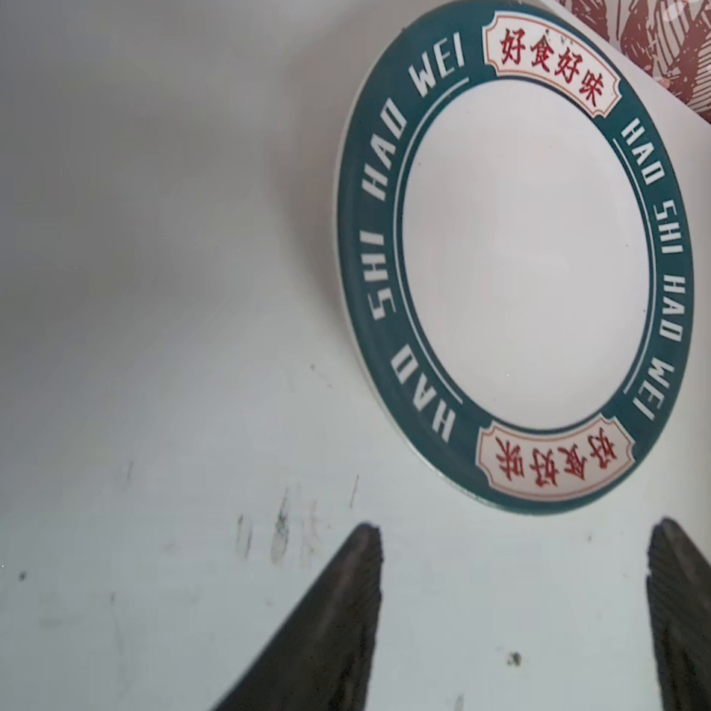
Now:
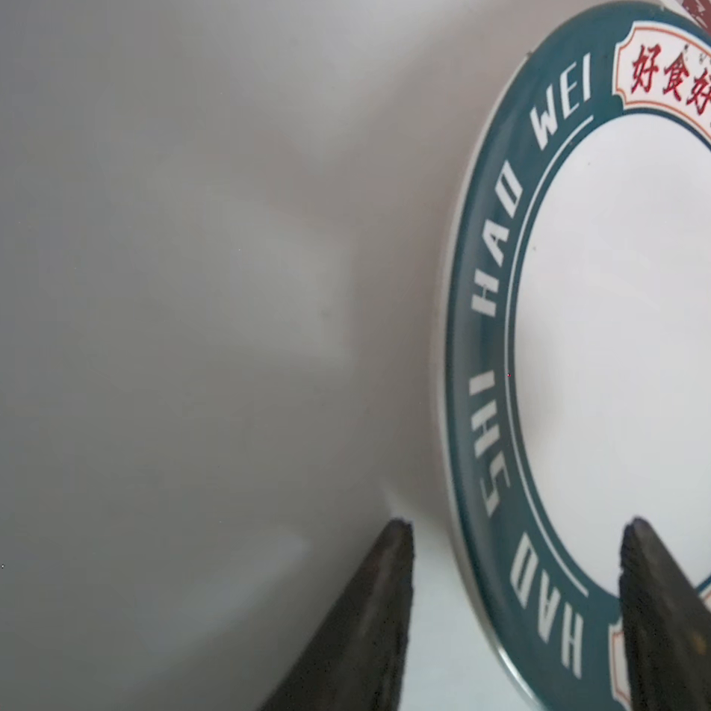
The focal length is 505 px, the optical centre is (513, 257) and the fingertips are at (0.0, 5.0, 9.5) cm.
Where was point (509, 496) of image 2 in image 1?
[395, 317]
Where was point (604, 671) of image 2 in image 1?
[469, 451]
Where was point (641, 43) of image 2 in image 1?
[505, 27]
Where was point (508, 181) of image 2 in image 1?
[392, 113]
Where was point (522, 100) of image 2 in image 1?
[399, 59]
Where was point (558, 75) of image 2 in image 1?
[431, 45]
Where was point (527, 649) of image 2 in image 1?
[408, 414]
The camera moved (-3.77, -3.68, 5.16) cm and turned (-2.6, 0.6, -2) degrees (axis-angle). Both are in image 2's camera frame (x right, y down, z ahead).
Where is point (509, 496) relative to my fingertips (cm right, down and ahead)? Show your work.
Same point in image 1: (395, 317)
Lens distortion: small
Corrected for the turn = (395, 317) rotated by (2.6, -0.6, 2) degrees = (388, 290)
Parallax in y = 290 - 496 = -206 px
Pixels from centre = 290 - 257 = 33 px
Depth = (focal length * move down - pixels from centre * move ahead) / parallax = (505 * (-3.68) - 33 * 5.16) / (-206) = (-1858.4 - 170.28) / (-206) = -2028.68 / (-206) = 9.8 cm
Right of the camera ≈ -0.1 cm
Down from the camera ≈ 4.4 cm
Offset = (right, down, depth) - fingertips = (-0.1, 4.4, 9.8) - (0.0, 5.0, 9.5) = (-0.1, -0.6, 0.3) cm
Between the fingers? maybe
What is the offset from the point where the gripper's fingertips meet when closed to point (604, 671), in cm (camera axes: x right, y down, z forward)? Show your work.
Same point in image 1: (469, 451)
Lens distortion: small
Corrected for the turn = (469, 451) rotated by (2.6, -0.6, 2) degrees = (458, 424)
Parallax in y = 424 - 671 = -247 px
Pixels from centre = 424 - 257 = 167 px
Depth = (focal length * move down - pixels from centre * move ahead) / parallax = (505 * (-3.68) - 167 * 5.16) / (-247) = (-1858.4 - 861.72) / (-247) = -2720.12 / (-247) = 11.0 cm
Right of the camera ≈ 2.0 cm
Down from the camera ≈ 8.5 cm
Offset = (right, down, depth) - fingertips = (2.0, 8.5, 11.0) - (0.0, 5.0, 9.5) = (2.0, 3.5, 1.5) cm
Between the fingers? no
